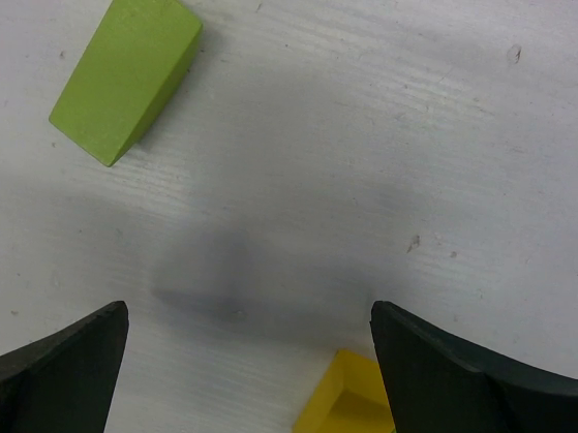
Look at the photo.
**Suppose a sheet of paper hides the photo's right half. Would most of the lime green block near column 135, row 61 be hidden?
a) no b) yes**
a

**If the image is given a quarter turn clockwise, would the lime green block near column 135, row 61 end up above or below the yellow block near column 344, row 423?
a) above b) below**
a

